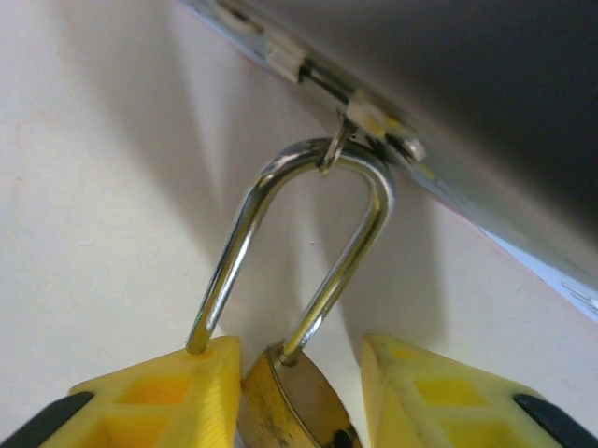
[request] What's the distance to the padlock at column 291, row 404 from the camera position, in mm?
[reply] About 83 mm
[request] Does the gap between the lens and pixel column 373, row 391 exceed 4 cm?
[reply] Yep
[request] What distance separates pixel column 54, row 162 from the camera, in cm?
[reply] About 12.0 cm
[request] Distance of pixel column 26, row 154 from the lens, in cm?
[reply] About 12.3 cm
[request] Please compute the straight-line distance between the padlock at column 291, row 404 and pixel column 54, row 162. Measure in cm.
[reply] About 10.6 cm
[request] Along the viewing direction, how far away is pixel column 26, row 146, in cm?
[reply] About 12.3 cm
